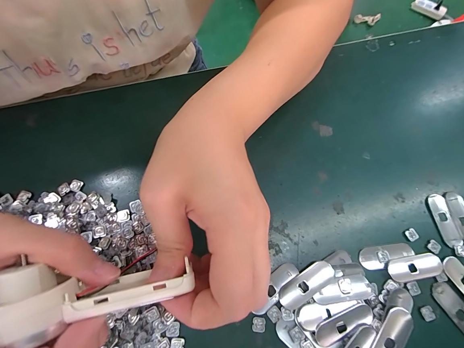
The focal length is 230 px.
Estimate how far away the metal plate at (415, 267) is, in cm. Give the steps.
Edges: (388, 273), (441, 262)
Actual size ~ 4.7 cm
Size in pixels = sqrt((441 - 388)**2 + (273 - 262)**2) = 54 px
Depth = focal length * actual size / size in pixels = 230 * 4.7 / 54 = 20.0 cm
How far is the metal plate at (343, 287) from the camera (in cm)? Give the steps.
Edges: (312, 296), (372, 289)
Actual size ~ 5.0 cm
Size in pixels = sqrt((372 - 312)**2 + (296 - 289)**2) = 60 px
Depth = focal length * actual size / size in pixels = 230 * 5.0 / 60 = 19.2 cm
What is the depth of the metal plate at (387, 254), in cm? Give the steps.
Edges: (359, 260), (414, 253)
Actual size ~ 5.0 cm
Size in pixels = sqrt((414 - 359)**2 + (260 - 253)**2) = 55 px
Depth = focal length * actual size / size in pixels = 230 * 5.0 / 55 = 20.9 cm
